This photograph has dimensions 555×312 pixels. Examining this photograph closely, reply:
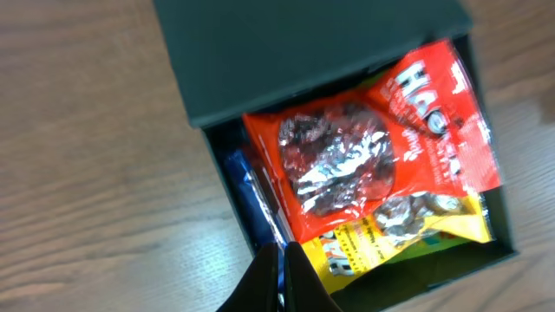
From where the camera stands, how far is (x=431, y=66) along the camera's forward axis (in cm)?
18.7

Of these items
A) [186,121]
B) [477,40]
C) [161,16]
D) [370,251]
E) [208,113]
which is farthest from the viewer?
[477,40]

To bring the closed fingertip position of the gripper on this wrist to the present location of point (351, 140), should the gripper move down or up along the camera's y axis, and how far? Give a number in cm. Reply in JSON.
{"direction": "up", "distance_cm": 4.5}

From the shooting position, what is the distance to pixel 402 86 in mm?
193

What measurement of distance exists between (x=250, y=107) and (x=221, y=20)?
0.227 feet

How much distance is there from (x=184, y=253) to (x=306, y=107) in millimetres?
183

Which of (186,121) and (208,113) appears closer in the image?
(208,113)

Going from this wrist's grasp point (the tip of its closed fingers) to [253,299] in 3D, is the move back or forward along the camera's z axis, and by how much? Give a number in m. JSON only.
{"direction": "back", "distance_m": 0.037}

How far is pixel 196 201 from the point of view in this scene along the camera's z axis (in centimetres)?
26.6

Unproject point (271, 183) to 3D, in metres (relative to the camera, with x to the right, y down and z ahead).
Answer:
(-0.006, 0.020, 0.207)

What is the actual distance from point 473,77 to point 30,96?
1.147 ft

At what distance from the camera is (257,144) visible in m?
0.212

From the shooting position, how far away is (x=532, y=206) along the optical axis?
0.311m

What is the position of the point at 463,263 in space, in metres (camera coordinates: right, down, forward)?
(0.151, 0.088, 0.228)

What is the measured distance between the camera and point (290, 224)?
8.16 inches

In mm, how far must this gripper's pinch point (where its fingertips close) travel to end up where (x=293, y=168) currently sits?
111

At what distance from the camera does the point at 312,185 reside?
0.665ft

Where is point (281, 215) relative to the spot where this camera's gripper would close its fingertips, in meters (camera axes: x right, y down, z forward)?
(0.002, 0.009, 0.109)

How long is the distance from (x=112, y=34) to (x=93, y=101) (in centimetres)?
6.0

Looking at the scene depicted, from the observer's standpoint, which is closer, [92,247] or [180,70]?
[180,70]

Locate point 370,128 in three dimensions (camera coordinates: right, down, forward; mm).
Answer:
(64, -19, 197)

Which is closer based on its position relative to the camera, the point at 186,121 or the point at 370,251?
the point at 370,251

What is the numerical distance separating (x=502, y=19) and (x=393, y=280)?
0.272m

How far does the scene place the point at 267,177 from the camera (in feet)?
0.678

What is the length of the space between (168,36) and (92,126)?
11.5cm

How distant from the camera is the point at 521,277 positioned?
0.325m

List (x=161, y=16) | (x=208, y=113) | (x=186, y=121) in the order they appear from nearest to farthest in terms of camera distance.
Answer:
(x=208, y=113)
(x=161, y=16)
(x=186, y=121)
